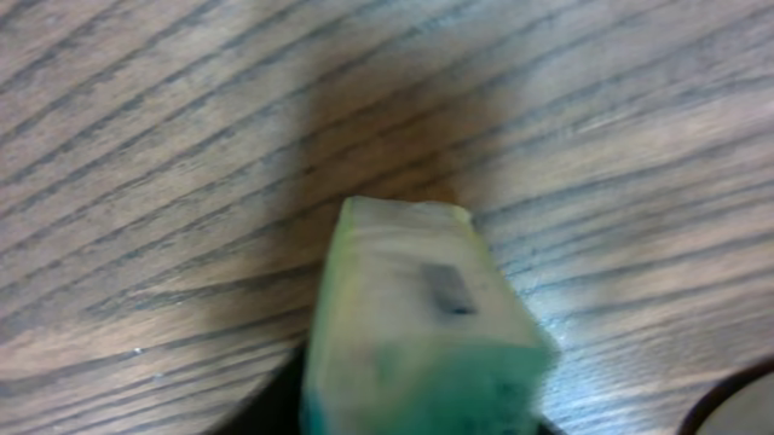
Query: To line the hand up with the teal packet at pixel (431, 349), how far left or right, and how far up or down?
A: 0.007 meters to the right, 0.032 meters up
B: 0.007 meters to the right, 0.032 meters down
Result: A
